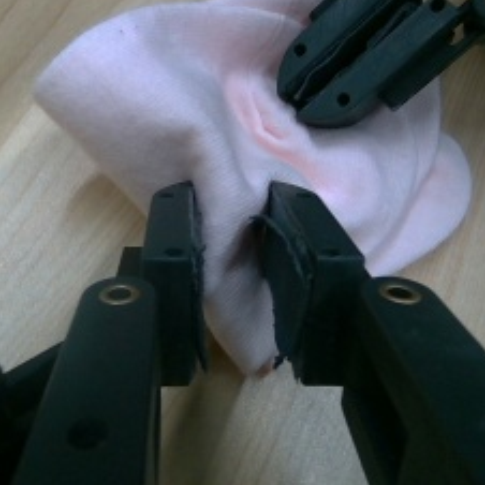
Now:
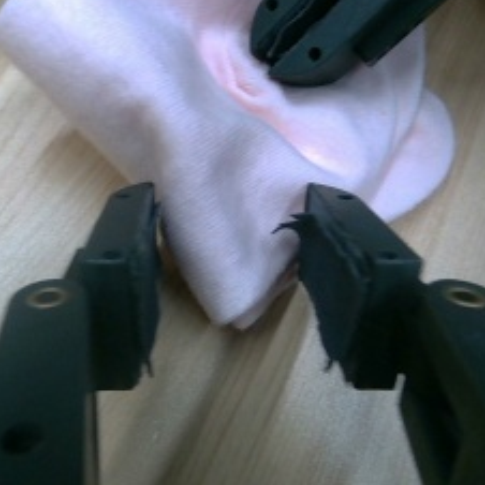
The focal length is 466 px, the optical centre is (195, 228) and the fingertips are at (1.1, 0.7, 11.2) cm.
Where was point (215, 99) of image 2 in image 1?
[243, 140]
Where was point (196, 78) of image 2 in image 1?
[226, 118]
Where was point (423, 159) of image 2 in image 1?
[443, 200]
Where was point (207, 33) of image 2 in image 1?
[232, 78]
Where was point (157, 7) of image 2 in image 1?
[189, 57]
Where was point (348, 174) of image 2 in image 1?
[373, 215]
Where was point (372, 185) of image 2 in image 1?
[395, 225]
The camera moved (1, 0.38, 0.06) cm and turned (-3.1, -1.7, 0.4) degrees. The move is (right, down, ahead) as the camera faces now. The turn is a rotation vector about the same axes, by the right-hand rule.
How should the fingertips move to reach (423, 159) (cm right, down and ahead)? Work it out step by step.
Match in image 1: (443, 200)
Lens distortion: small
With the camera's turn undone = (443, 200) rotated by (3.1, 1.7, -0.4) degrees = (462, 172)
Parallax in x = 462 - 423 = 39 px
Pixels from centre = 462 - 195 = 267 px
Depth = (focal length * move right - pixels from centre * move ahead) / parallax = (466 * 1 - 267 * 0.06) / 39 = (466 - 16.02) / 39 = 449.98 / 39 = 11.5 cm
Right of the camera = (x - centre x) * depth / focal length = (423 - 195) * 11.5 / 466 = 5.6 cm
Down from the camera = (y - centre y) * depth / focal length = (159 - 228) * 11.5 / 466 = -1.7 cm
From the fingertips = (right, down, depth) - fingertips = (5.6, -1.7, 11.5) - (1.1, 0.7, 11.2) = (4.5, -2.4, 0.3) cm
Between the fingers? no
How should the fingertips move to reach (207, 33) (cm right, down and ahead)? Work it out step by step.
Match in image 1: (232, 78)
Lens distortion: small
With the camera's turn undone = (232, 78) rotated by (3.1, 1.7, -0.4) degrees = (246, 49)
Parallax in x = 246 - 207 = 39 px
Pixels from centre = 246 - 195 = 51 px
Depth = (focal length * move right - pixels from centre * move ahead) / parallax = (466 * 1 - 51 * 0.06) / 39 = (466 - 3.06) / 39 = 462.94 / 39 = 11.9 cm
Right of the camera = (x - centre x) * depth / focal length = (207 - 195) * 11.9 / 466 = 0.3 cm
Down from the camera = (y - centre y) * depth / focal length = (33 - 228) * 11.9 / 466 = -5.0 cm
From the fingertips = (right, down, depth) - fingertips = (0.3, -5.0, 11.9) - (1.1, 0.7, 11.2) = (-0.8, -5.7, 0.7) cm
Between the fingers? no
